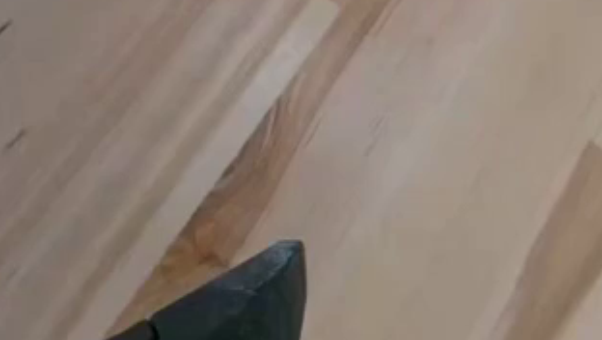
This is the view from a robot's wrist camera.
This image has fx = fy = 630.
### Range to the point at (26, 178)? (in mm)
About 169 millimetres.

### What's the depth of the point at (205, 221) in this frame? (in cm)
About 17.6 centimetres.

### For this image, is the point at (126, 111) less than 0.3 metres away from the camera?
Yep.

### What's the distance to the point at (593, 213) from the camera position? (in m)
About 0.202 metres.

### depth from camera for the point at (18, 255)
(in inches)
About 6.6 inches.

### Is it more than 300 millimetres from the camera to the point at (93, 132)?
Nope.

